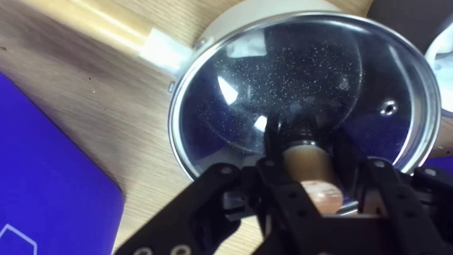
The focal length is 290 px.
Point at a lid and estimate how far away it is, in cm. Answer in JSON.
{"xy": [322, 65], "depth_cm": 15.3}
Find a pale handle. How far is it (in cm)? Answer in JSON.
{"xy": [121, 33], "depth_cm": 14.8}
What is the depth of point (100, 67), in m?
0.256
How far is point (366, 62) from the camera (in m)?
0.152
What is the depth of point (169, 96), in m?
0.273
